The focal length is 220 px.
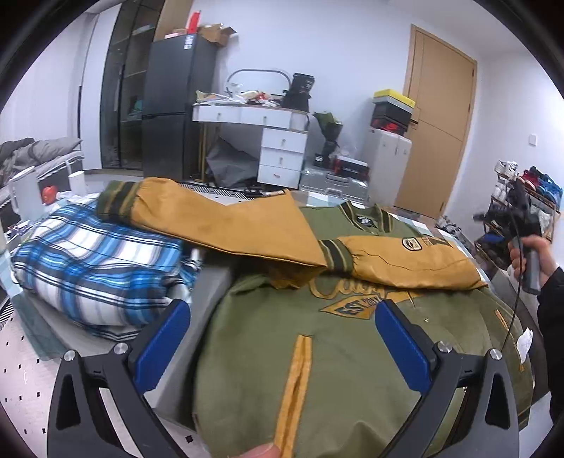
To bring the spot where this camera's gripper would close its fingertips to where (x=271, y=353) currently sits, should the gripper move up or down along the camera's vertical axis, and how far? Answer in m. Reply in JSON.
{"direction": "down", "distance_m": 0.073}

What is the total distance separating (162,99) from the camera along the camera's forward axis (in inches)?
50.08

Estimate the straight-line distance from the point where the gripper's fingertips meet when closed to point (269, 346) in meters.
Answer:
0.098

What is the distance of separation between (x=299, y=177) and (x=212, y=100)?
0.925m

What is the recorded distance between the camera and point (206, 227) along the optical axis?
0.242 m

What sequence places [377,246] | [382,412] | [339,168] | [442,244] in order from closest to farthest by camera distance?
[382,412]
[377,246]
[442,244]
[339,168]

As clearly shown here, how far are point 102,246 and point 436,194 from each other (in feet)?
8.448

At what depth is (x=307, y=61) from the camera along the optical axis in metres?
1.418

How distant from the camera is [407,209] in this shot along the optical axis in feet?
6.688

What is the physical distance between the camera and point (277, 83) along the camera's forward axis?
1.500m

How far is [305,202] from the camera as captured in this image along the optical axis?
0.592 metres

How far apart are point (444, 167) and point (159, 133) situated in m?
2.738

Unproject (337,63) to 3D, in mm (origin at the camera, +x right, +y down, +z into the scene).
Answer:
(463, -1560, 1401)

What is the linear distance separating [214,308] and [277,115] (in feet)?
4.915

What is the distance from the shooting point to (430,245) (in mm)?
442

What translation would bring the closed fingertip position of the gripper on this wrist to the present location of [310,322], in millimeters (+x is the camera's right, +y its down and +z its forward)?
(30, 60, 110)

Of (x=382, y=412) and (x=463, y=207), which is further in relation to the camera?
(x=463, y=207)

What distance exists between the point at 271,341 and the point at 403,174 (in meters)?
1.639

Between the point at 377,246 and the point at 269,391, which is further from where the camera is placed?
the point at 377,246

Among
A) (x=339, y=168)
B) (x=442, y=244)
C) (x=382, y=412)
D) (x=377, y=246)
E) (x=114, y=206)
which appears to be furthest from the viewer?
(x=339, y=168)

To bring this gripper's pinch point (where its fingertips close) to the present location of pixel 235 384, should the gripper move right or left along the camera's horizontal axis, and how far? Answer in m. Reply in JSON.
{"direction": "left", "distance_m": 0.041}

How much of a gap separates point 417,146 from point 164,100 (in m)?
2.300

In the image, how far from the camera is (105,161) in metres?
1.642

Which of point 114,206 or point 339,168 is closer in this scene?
point 114,206

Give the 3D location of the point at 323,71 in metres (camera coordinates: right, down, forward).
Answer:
(0.340, -1.483, 1.456)

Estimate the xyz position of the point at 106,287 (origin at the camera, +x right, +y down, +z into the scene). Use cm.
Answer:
(-13.1, 3.4, 11.8)

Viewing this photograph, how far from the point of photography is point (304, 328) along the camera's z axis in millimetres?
229
